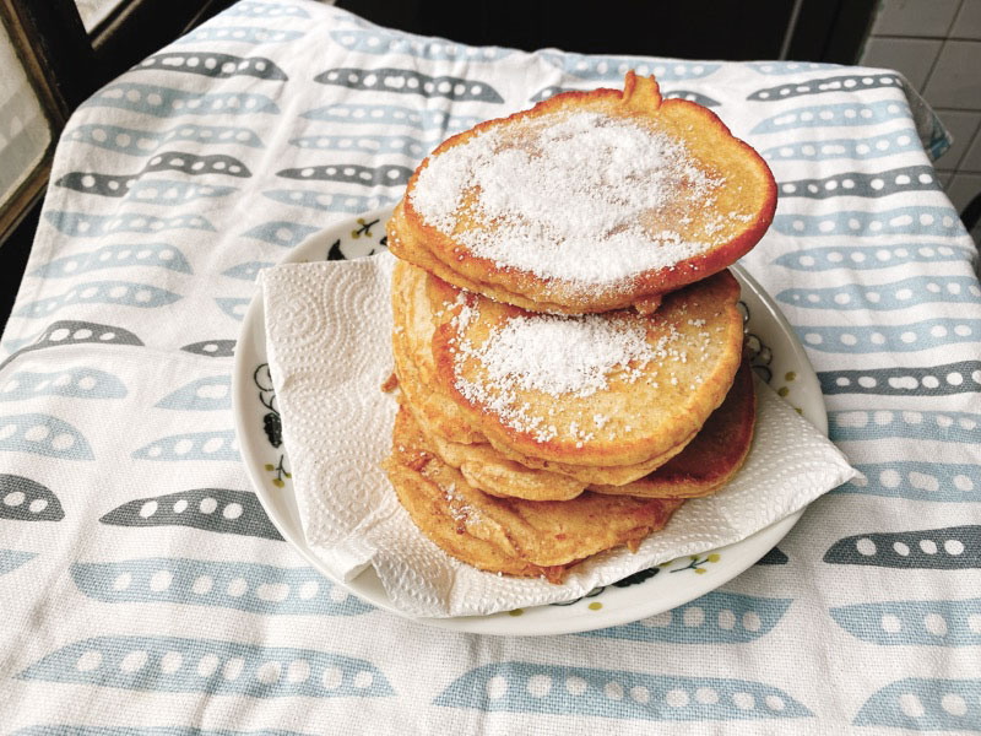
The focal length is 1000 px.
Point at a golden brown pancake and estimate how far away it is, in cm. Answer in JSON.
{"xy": [586, 201], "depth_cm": 34.2}
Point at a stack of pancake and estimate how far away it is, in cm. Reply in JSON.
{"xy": [573, 326], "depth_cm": 33.6}
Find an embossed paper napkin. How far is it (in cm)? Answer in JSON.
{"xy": [358, 439], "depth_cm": 36.9}
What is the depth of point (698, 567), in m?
0.332
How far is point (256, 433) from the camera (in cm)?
36.4
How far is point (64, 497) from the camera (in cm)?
37.3
